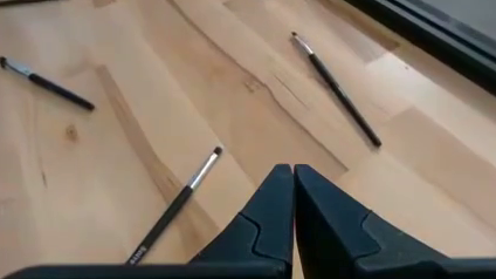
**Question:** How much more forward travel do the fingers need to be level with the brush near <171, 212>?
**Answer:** 0.109m forward.

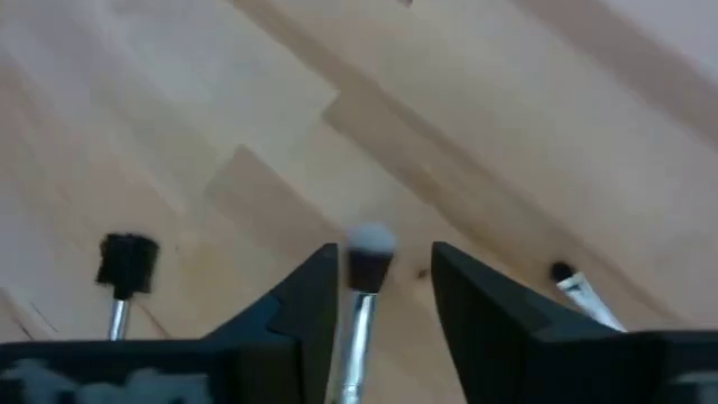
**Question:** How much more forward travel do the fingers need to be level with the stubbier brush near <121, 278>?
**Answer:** 0.046m forward.

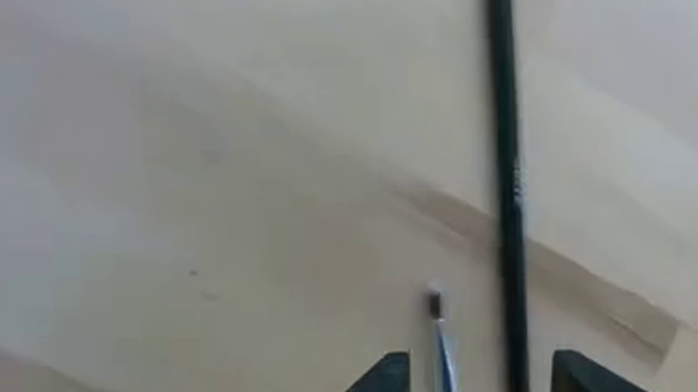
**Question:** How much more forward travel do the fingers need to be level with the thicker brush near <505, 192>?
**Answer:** 0.053m forward.

